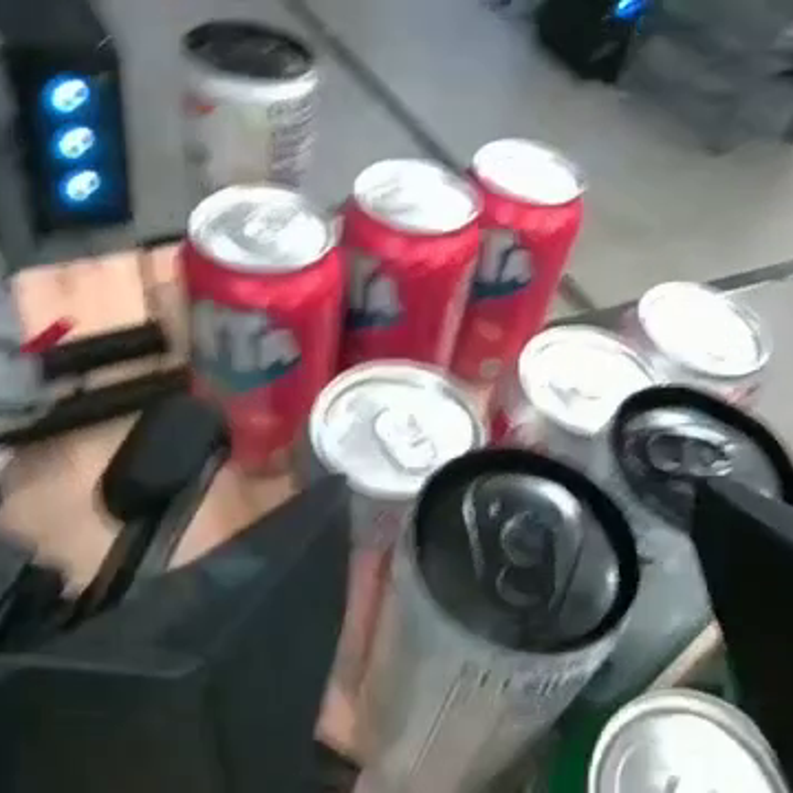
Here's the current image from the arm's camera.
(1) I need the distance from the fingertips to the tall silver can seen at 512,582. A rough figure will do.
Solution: The tall silver can seen at 512,582 is located 50 millimeters from the end effector's fingertips.
